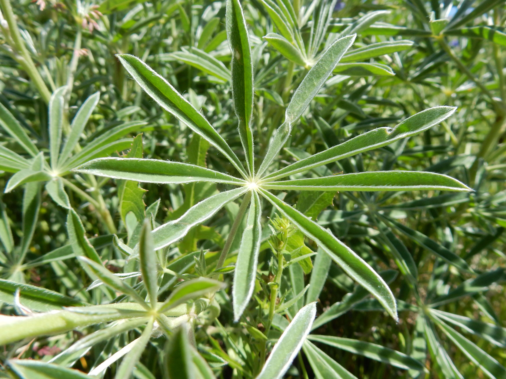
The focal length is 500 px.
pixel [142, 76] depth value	116mm
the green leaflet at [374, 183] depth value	111mm
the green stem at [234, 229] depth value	117mm
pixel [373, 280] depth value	104mm
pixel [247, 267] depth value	103mm
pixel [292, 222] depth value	115mm
